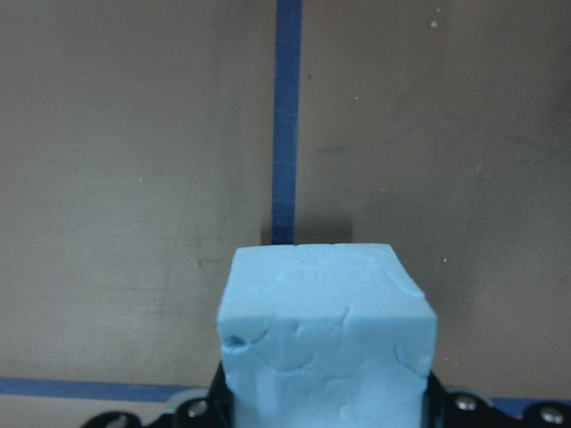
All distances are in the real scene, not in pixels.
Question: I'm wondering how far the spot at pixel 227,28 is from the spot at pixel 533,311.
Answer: 17.8 cm

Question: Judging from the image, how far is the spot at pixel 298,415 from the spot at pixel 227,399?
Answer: 2.0 cm

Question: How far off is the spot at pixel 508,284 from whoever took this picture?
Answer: 18.2 cm

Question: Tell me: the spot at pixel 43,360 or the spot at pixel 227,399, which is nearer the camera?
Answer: the spot at pixel 227,399

